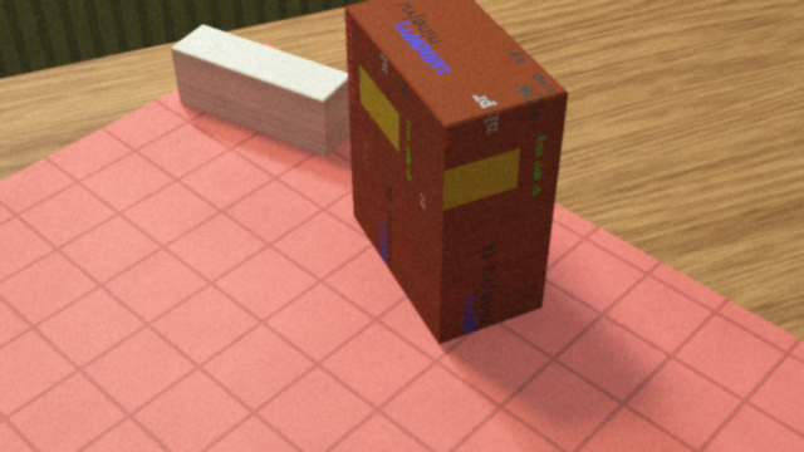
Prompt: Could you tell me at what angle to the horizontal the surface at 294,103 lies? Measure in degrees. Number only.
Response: 90

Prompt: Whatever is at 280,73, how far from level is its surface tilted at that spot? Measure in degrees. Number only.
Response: 0

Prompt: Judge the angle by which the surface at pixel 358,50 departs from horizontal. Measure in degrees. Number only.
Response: 90

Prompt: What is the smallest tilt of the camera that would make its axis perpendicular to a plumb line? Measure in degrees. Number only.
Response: 42

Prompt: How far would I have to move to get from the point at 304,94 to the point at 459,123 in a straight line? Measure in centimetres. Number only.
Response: 16.6

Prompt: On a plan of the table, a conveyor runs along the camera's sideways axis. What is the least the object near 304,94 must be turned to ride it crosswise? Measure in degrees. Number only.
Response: 60

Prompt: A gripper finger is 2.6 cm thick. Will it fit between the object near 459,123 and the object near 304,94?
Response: yes

